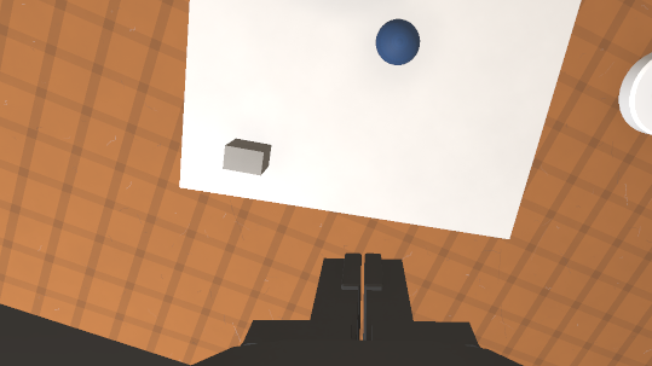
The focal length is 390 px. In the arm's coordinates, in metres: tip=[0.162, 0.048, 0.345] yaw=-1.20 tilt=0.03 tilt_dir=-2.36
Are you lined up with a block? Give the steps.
Block: pixel (247, 156)
Going straight down, the gripper lands at: (361, 122)
Gap right in the picture ~ -0.114 m
Gap up in the picture ~ -0.031 m
Picture right, in the arm's axes = (cos(yaw), sin(yaw)) = (cos(-1.20), sin(-1.20)) = (0.362, -0.932)
Picture up, in the arm's axes = (-sin(yaw), cos(yaw)) = (0.932, 0.362)
Move = gap right * picture right + gap up * picture up = -0.114 * (0.362, -0.932) + (-0.031) * (0.932, 0.362) = (-0.070, 0.095) m
New position = tip + move = (0.162, 0.048) + (-0.070, 0.095) = (0.092, 0.143) m
Distance to move = sqrt((-0.070)**2 + 0.095**2) = 0.118 m
Lined up (within 0.02 m)? 0.118 >= 0.02, so no
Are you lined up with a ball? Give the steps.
Ball: pixel (397, 41)
Going straight down, the gripper lands at: (361, 122)
Gap right in the picture ~ 0.031 m
Gap up in the picture ~ 0.082 m
Picture right, in the arm's axes = (cos(yaw), sin(yaw)) = (cos(-1.20), sin(-1.20)) = (0.362, -0.932)
Picture up, in the arm's axes = (-sin(yaw), cos(yaw)) = (0.932, 0.362)
Move = gap right * picture right + gap up * picture up = 0.031 * (0.362, -0.932) + 0.082 * (0.932, 0.362) = (0.088, 0.001) m
New position = tip + move = (0.162, 0.048) + (0.088, 0.001) = (0.250, 0.049) m
Distance to move = sqrt(0.088**2 + 0.001**2) = 0.088 m
Lined up (within 0.02 m)? 0.088 >= 0.02, so no
